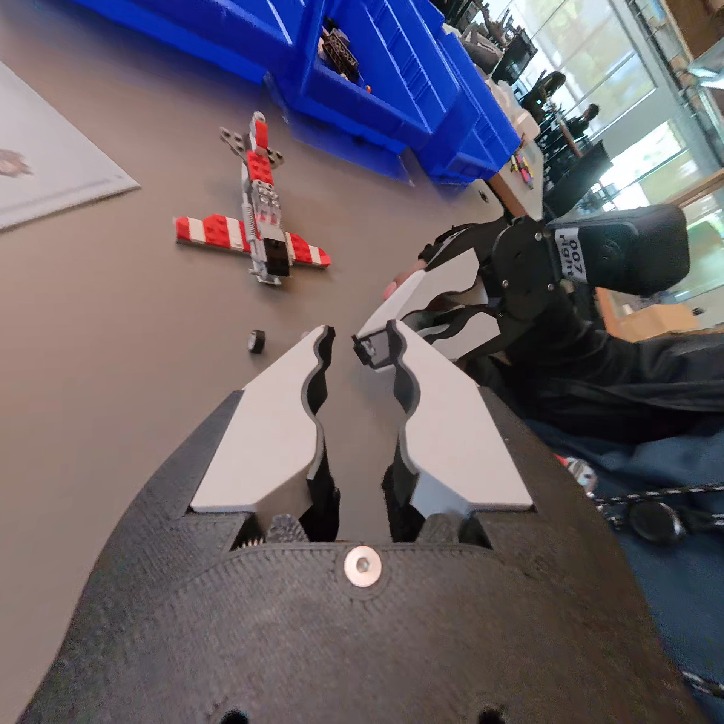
1. Please estimate how far point (195, 59) lies from the plane at (258, 219). I need it in mm. Return JSON.
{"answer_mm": 190}
2. Please estimate how far point (627, 541) lies from point (582, 477). I need it in mm. Return JSON.
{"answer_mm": 54}
3. Please estimate how far point (535, 299) lies from point (513, 72). I need it in mm. Return JSON.
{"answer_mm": 5959}
4. Please estimate how far point (11, 574) lies from point (237, 254). I need it in mm. Return JSON.
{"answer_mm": 188}
5. Range to point (627, 541) (mm)? Return JSON.
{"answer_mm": 240}
6. Work out which of the plane at (258, 219) and point (582, 477) is closer to the camera. Return JSON.
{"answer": "plane at (258, 219)"}
7. Is point (535, 299) more in the foreground than point (513, 72)? Return JSON.
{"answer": true}
